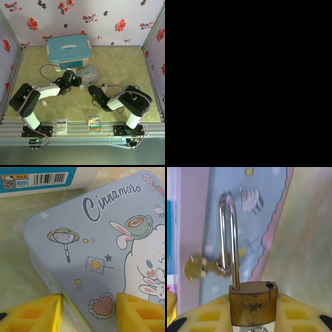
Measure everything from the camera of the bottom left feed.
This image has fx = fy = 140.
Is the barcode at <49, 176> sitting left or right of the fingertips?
Left.

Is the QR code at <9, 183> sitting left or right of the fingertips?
Left.

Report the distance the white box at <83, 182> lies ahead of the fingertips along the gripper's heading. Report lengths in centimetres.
~15.3 centimetres.

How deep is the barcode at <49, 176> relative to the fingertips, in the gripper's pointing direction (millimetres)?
~109 millimetres.

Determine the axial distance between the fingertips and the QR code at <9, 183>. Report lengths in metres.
~0.089 metres.

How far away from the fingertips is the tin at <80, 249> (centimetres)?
~3.1 centimetres.

